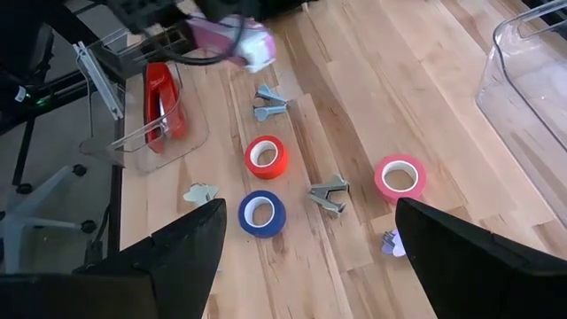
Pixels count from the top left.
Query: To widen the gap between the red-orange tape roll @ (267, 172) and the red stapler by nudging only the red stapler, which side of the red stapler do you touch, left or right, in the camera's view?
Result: Right.
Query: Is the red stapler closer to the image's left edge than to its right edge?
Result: Yes.
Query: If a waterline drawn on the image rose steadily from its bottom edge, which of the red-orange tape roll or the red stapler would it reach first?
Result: The red-orange tape roll.
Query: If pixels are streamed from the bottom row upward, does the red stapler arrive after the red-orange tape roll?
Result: Yes.
